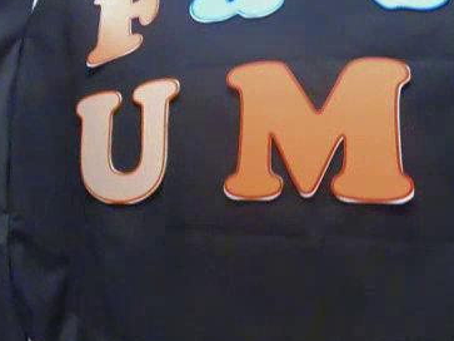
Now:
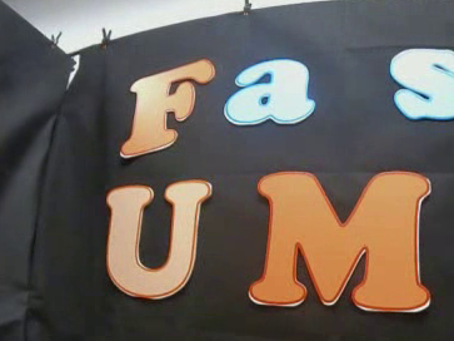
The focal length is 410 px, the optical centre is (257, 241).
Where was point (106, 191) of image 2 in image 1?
[76, 101]
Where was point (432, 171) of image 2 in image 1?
[411, 58]
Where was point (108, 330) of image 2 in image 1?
[89, 242]
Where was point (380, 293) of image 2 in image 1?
[361, 183]
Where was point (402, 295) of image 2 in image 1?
[384, 184]
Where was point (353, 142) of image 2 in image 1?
[325, 32]
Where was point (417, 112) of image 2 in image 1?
[393, 2]
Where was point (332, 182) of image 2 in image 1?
[304, 70]
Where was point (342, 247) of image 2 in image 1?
[317, 135]
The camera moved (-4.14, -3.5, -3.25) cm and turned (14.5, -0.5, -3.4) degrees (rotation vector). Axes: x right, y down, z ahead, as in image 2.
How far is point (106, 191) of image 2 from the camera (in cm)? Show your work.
Same point in image 1: (76, 101)
Lens distortion: too large to triangulate
Depth by eye ≈ 117.4 cm
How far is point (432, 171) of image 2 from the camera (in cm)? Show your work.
Same point in image 1: (411, 58)
Lens distortion: too large to triangulate
Depth by eye ≈ 84.9 cm
